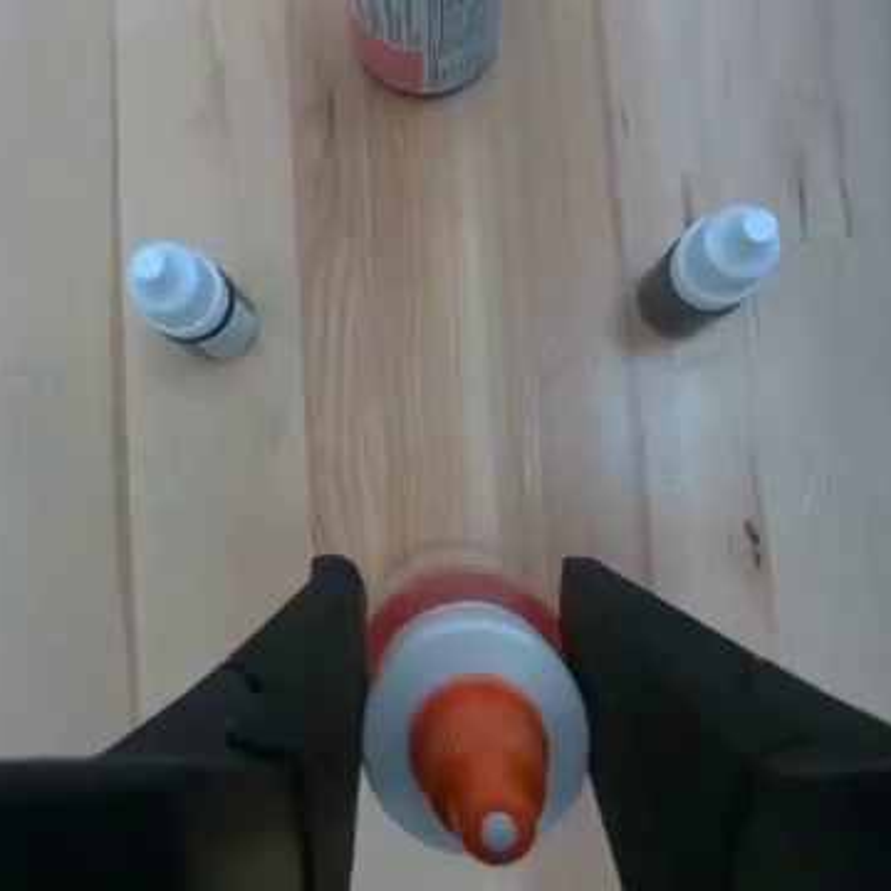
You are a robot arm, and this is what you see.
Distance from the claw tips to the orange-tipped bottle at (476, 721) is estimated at 0.027m.
